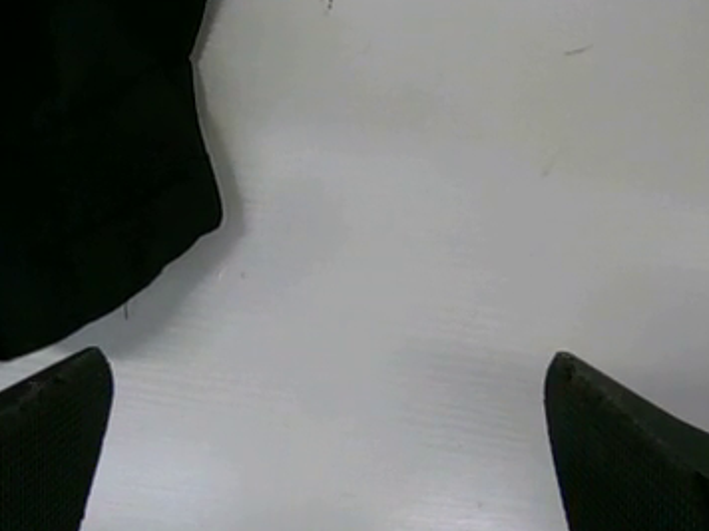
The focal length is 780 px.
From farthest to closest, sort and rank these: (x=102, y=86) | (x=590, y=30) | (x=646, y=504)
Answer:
(x=590, y=30), (x=102, y=86), (x=646, y=504)

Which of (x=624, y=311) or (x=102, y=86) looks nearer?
(x=102, y=86)

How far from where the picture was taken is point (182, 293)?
37.3 centimetres

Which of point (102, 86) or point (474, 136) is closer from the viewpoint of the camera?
point (102, 86)

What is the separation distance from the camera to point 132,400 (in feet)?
1.229

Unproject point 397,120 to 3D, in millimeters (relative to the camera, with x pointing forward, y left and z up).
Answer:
(369, -20, 68)

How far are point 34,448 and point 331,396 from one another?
0.862 ft

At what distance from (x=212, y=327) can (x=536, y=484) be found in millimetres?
171

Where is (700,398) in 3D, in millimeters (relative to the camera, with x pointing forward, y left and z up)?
(367, -163, -63)

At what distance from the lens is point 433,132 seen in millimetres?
368

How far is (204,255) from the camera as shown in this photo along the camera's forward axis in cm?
37.2

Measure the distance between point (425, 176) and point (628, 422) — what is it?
272 millimetres

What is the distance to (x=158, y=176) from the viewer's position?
32.4 centimetres

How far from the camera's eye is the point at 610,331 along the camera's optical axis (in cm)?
36.8

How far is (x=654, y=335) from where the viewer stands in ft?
1.206

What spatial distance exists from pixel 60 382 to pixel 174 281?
252mm

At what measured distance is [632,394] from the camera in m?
0.114

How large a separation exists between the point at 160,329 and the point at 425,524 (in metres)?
0.157

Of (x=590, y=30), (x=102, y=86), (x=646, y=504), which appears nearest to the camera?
(x=646, y=504)

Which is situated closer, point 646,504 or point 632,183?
point 646,504

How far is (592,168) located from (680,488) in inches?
11.77

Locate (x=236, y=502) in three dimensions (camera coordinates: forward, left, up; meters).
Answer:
(0.374, 0.057, -0.114)

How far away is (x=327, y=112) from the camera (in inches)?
14.54
